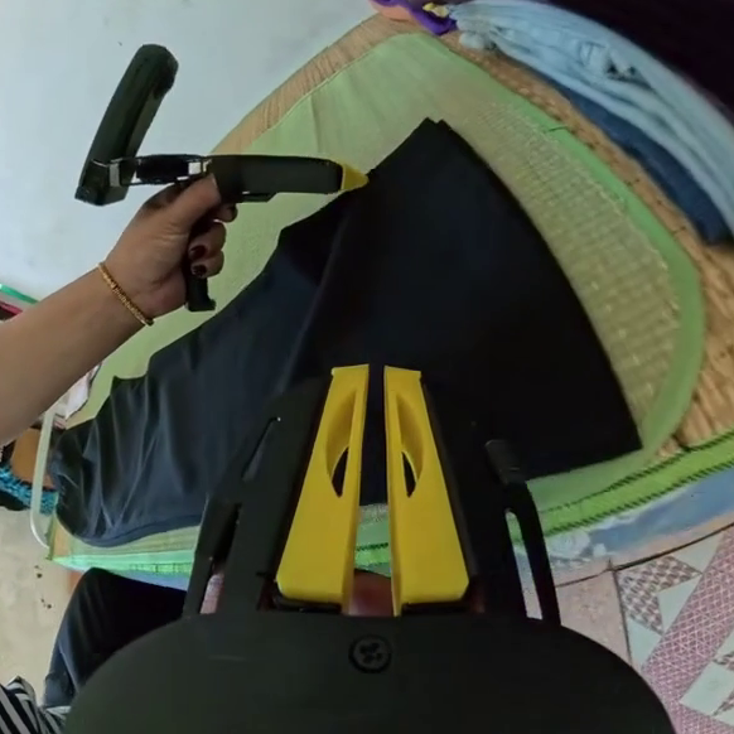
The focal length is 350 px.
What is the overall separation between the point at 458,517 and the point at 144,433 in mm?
429

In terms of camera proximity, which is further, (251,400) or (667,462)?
(251,400)

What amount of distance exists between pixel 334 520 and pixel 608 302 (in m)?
0.142

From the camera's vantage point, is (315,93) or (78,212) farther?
(78,212)

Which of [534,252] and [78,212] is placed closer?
[534,252]

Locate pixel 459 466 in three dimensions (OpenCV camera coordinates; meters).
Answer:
(0.022, 0.023, 0.080)

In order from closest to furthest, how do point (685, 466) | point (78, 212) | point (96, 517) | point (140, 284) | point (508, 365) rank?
point (685, 466) → point (508, 365) → point (140, 284) → point (96, 517) → point (78, 212)

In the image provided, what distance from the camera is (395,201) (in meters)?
0.233

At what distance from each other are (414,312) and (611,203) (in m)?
0.122

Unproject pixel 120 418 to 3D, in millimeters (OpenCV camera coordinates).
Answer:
(-374, 75, 457)

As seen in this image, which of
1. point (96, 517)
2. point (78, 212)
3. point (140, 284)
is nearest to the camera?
point (140, 284)

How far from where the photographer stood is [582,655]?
0.126 feet

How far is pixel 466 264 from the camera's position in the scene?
182 millimetres

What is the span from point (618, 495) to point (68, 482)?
31.46 inches

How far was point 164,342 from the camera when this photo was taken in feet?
1.495

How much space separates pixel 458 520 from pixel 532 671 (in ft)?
0.113

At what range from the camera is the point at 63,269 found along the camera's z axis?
41.34 inches

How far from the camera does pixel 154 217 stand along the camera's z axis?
0.198 m

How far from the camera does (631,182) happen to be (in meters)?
0.141

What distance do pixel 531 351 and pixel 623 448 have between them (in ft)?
0.186

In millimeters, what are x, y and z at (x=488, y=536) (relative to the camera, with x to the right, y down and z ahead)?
(25, 34, 64)

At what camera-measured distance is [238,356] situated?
29.8cm

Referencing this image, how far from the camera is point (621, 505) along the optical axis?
105mm
